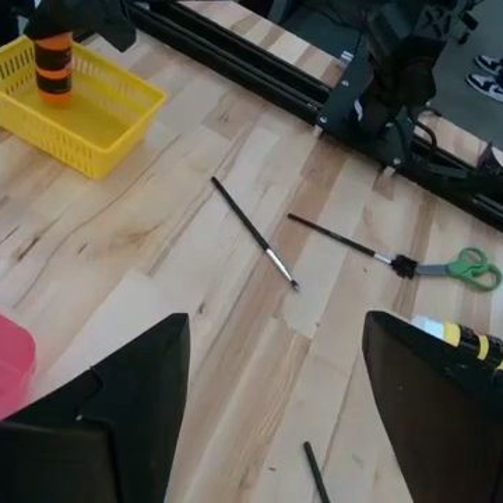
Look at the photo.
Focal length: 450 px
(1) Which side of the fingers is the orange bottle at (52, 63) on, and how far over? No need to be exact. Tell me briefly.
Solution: 8 inches to the left, more or less.
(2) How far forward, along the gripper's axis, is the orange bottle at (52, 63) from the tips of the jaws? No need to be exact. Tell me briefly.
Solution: 14 inches more.
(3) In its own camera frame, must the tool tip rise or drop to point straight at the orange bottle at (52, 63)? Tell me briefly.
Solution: Camera frame says up.
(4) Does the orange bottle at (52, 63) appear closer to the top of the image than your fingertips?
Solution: Yes.
